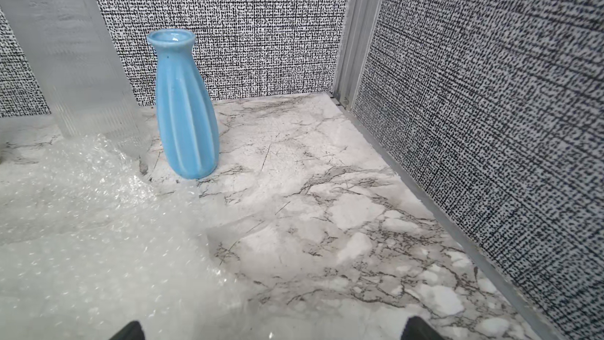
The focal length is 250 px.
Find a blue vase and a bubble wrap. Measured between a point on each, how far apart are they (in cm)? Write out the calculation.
Blue vase: at (188, 133), depth ≈ 23.3 cm
Bubble wrap: at (66, 254), depth ≈ 21.1 cm
Difference across the image ≈ 14.1 cm
Depth difference = 23.3 − 21.1 = 2.2 cm
Total distance = √(difference across the image² + depth difference²) = √(14.1² + 2.2²) = 14.3 cm
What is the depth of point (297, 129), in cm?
36.8
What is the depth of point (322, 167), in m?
0.306
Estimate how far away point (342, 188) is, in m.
0.280
